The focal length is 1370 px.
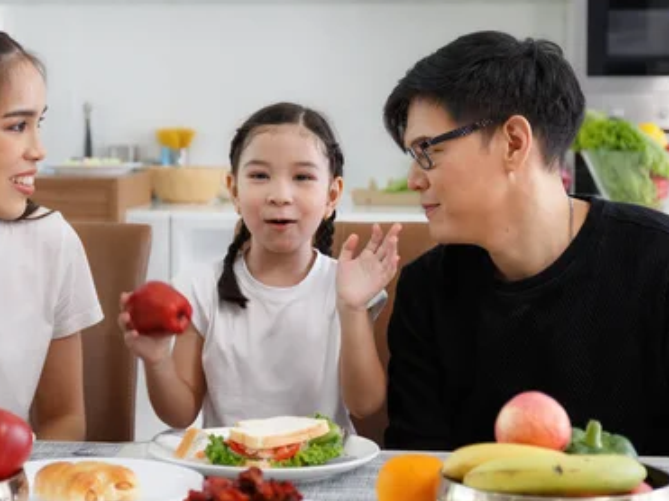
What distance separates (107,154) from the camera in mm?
5332

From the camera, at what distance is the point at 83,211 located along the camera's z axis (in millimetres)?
4249

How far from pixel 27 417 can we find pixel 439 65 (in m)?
0.87

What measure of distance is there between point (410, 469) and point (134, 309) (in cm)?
62

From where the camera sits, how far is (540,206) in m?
1.94

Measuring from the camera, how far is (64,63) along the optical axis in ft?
17.6

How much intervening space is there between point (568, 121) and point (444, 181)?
0.68 ft

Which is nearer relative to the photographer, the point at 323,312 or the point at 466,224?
the point at 466,224

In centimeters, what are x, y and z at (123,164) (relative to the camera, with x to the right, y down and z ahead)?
(-70, -28, 454)

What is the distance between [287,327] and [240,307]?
3.4 inches

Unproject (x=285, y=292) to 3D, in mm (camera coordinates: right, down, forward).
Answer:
(-83, 72, 2328)

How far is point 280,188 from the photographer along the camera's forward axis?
2260 mm

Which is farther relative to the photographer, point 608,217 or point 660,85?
point 660,85

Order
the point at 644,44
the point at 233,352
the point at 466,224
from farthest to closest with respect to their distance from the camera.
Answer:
the point at 644,44 → the point at 233,352 → the point at 466,224

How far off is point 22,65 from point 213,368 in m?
0.59

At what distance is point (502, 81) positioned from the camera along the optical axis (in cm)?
192

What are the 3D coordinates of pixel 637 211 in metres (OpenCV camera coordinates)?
(0.43, -0.05, 1.98)

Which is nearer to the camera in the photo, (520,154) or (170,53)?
(520,154)

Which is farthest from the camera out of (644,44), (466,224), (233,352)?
(644,44)

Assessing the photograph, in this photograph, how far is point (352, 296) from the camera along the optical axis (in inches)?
80.8

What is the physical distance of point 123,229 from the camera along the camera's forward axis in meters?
2.33

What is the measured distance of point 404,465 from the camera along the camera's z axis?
1.29 metres

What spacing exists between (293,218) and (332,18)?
3.18 metres
